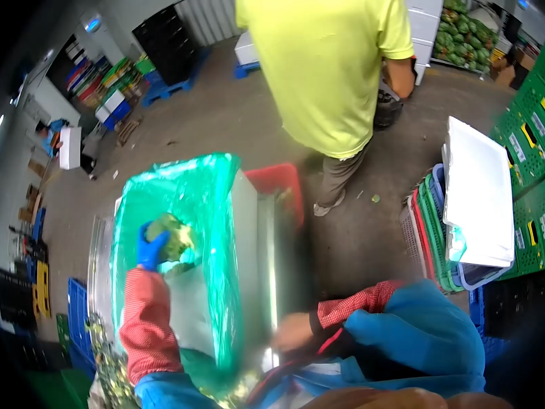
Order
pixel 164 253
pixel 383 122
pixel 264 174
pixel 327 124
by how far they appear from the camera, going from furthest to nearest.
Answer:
pixel 383 122 > pixel 264 174 > pixel 327 124 > pixel 164 253

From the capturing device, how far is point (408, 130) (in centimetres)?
129.5

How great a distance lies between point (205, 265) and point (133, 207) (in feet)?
1.167

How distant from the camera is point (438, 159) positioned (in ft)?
4.045

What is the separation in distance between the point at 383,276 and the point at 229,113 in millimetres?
2001

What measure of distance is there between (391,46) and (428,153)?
4.430ft

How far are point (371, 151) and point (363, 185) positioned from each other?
0.283 m

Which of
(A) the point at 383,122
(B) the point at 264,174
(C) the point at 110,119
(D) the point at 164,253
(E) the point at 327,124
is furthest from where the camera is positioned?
(C) the point at 110,119

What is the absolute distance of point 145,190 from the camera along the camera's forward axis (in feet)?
1.857

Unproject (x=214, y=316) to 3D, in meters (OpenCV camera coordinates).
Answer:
(-0.114, 0.210, 0.346)

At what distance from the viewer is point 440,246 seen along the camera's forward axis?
714 millimetres

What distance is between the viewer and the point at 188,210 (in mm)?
617

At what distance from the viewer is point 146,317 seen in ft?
0.956

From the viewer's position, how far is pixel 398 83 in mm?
377

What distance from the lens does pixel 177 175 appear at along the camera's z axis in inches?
20.93

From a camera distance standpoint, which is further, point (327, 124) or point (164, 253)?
point (327, 124)

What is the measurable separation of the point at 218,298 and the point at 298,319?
0.181 metres

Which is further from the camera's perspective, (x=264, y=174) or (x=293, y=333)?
(x=264, y=174)

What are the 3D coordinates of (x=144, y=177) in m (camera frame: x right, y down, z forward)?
(-0.399, -0.080, 0.556)

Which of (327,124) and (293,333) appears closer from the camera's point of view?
(293,333)

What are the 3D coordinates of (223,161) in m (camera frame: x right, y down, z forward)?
(-0.121, -0.105, 0.499)

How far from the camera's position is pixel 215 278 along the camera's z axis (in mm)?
385

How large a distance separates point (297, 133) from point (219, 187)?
365mm
